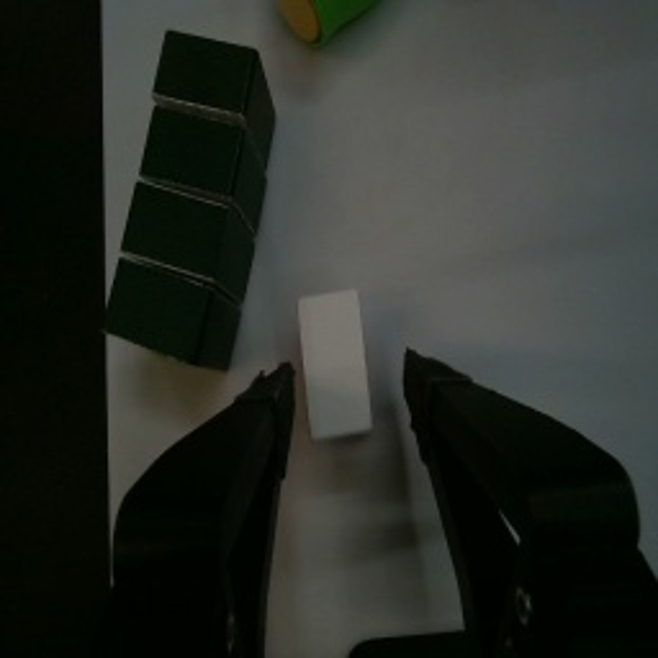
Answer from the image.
<question>How far is the surface at <150, 443> away from the surface at <440, 80> in mm? Number only.</question>
<answer>176</answer>
<question>Tell me the distance from the camera to the white mat at <515, 181>. Answer in mm. Number only.</question>
<answer>176</answer>
